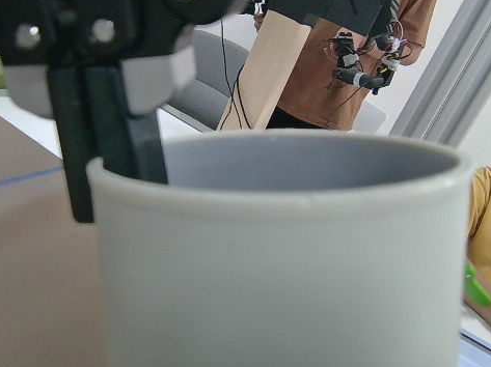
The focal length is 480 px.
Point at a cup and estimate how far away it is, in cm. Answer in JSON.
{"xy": [295, 259], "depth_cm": 7.2}
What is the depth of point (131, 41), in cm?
9.7
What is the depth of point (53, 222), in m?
0.56
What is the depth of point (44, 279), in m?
0.47
